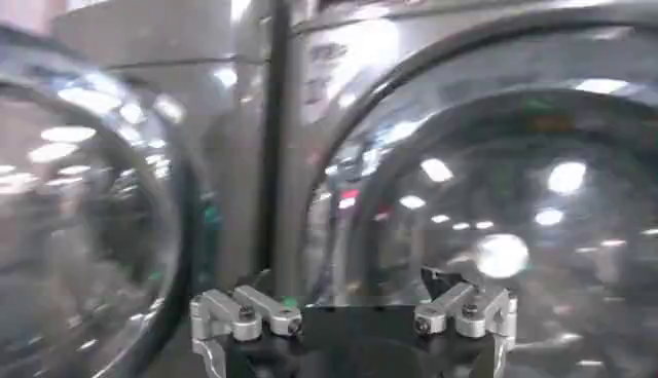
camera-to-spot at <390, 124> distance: 45 centimeters
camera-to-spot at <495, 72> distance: 40 centimeters
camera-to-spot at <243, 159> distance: 59 centimeters
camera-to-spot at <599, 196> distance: 40 centimeters
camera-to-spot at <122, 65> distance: 67 centimeters
